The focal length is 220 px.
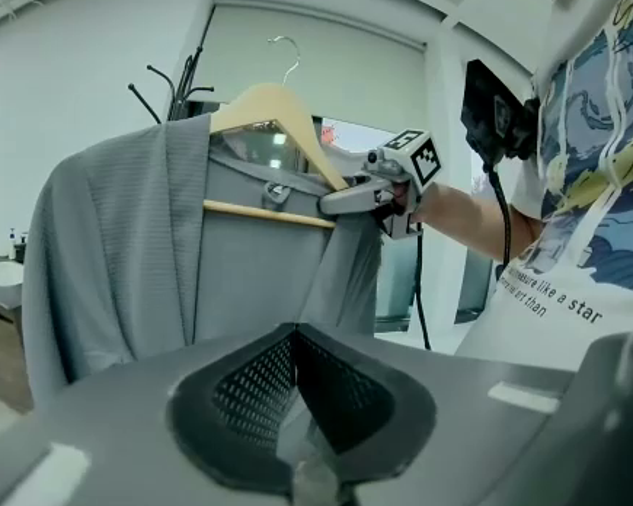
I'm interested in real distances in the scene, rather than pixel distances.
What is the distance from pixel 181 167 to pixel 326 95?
1.218 meters

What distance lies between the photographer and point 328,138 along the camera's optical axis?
120.8 cm

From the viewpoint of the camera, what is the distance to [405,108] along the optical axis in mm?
1194

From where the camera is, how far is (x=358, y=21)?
1005mm

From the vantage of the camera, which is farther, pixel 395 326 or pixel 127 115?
pixel 395 326

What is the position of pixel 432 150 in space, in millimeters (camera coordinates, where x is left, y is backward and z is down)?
(-169, -276, -141)

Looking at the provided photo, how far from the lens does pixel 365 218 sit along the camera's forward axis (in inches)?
13.20

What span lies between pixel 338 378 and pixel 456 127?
1564 mm

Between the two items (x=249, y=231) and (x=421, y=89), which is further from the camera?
(x=421, y=89)

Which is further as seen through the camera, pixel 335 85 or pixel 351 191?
pixel 335 85

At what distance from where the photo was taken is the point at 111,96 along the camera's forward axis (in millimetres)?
670

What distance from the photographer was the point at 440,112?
1.142 m

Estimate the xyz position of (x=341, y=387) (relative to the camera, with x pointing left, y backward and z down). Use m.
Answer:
(-0.010, -0.080, 0.052)

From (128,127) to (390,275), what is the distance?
187.5 cm

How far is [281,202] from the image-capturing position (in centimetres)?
26.3

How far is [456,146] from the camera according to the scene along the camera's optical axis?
1.125 metres

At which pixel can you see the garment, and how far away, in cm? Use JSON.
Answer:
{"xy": [136, 258], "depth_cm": 18.2}

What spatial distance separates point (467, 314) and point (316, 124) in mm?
1940
